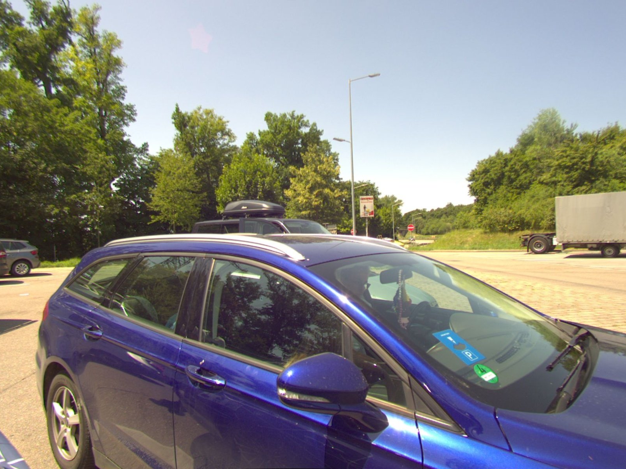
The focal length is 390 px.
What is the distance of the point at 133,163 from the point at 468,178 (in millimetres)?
40495

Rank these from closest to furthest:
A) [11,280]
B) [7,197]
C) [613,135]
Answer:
[11,280] → [7,197] → [613,135]

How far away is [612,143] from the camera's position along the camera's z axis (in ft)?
138

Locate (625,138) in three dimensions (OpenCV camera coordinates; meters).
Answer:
(30.94, -9.30, 40.36)

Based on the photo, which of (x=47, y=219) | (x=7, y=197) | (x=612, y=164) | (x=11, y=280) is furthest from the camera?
(x=612, y=164)

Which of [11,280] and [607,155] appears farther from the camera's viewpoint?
[607,155]

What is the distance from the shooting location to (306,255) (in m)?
2.55

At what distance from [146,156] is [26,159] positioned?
54.4ft

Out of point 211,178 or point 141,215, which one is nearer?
point 141,215

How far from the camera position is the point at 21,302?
8.99m

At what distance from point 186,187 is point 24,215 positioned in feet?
38.2

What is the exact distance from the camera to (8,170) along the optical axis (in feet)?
77.0

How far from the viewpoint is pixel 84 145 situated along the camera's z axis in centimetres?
2921

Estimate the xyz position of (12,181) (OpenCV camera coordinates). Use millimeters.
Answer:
(-19666, -3343, 24540)

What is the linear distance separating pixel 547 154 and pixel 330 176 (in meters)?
32.4

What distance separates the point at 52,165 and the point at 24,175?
4.52 meters

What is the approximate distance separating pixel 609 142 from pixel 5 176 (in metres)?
54.0

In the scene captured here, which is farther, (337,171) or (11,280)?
(337,171)

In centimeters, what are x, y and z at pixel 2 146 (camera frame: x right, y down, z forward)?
(-2074, -568, 2500)

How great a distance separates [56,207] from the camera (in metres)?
24.4

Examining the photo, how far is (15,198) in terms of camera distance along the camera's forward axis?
24.0 m

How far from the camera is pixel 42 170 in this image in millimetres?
24215

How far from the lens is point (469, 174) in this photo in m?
50.8
